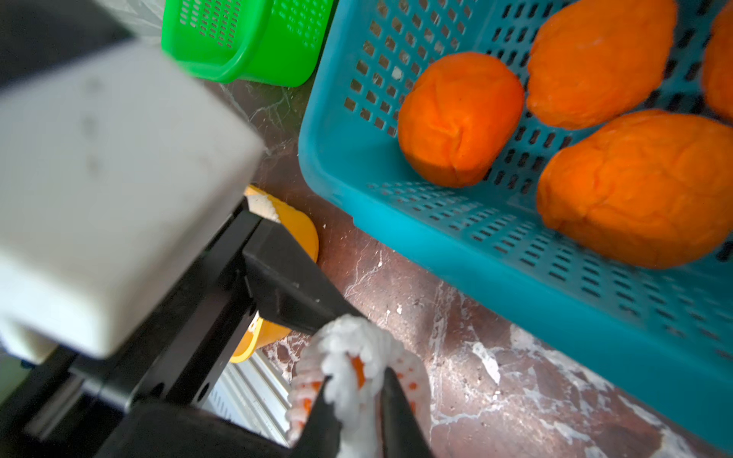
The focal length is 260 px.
After the wrist spins the camera 360 degrees about its viewing axis, where does the small round orange located at (601, 46) appear, right or left? Answer: right
Would the blue basket located at (645, 325) mostly fit inside a crop of the image's left half? Answer: no
